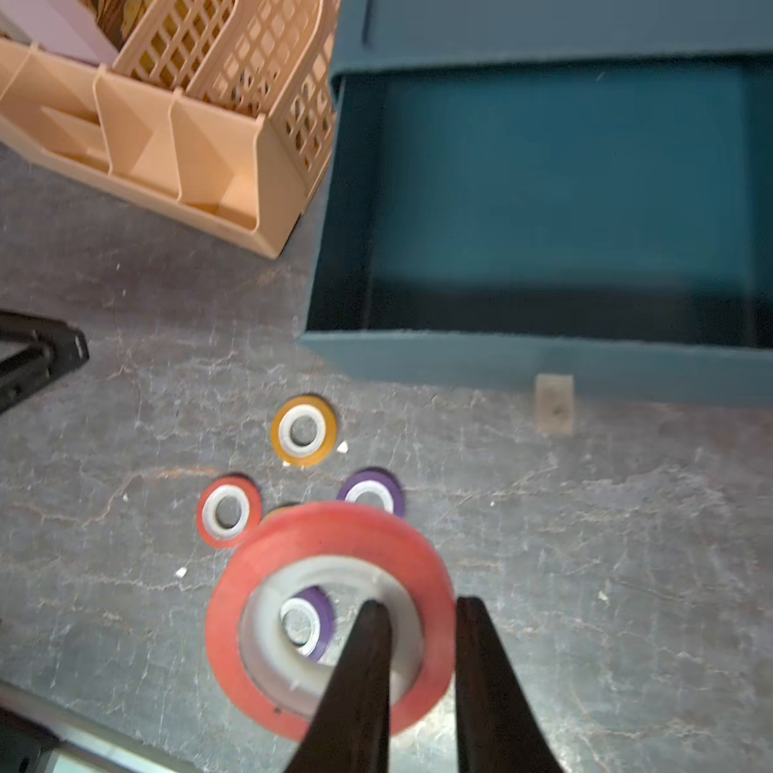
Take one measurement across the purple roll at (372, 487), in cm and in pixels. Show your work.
True size ≈ 4.7 cm
Opposite edges: (346, 480), (404, 497)
Apparent size = √((404 − 346)² + (497 − 480)²) = 60 px
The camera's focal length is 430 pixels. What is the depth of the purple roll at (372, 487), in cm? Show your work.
Distance = focal length × true size / apparent size = 430 × 4.7 / 60 = 33.7 cm
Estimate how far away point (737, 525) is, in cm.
30.8
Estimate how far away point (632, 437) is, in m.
0.331
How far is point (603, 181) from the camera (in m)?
0.212
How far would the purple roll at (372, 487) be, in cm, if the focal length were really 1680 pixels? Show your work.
Distance = focal length × true size / apparent size = 1680 × 4.7 / 60 = 131.6 cm
